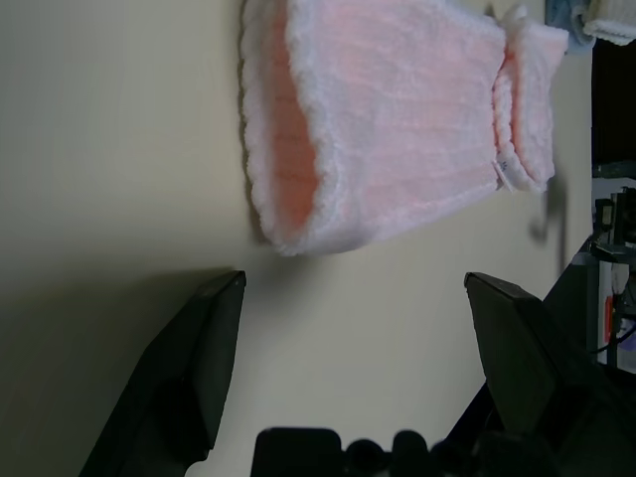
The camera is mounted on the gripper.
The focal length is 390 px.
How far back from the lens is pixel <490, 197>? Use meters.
approximately 0.308m

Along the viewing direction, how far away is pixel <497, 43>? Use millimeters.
approximately 258mm

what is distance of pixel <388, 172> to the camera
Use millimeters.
approximately 171mm

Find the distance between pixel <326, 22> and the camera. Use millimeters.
approximately 129mm

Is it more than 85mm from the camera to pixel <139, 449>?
no

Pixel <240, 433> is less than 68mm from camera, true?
no

